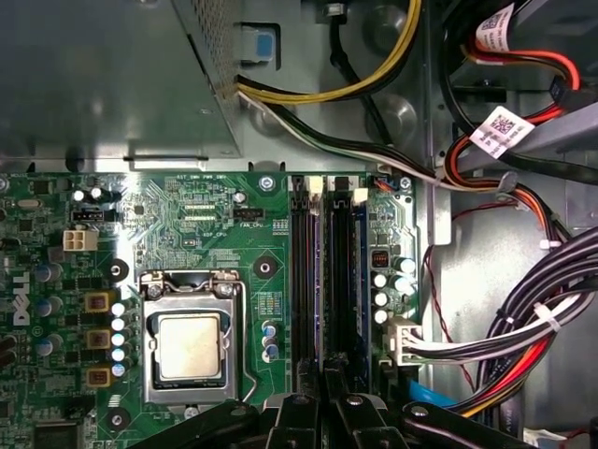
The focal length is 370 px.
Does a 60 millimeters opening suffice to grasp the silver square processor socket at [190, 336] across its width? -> Yes
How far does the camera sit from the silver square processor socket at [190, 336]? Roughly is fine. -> Around 183 millimeters
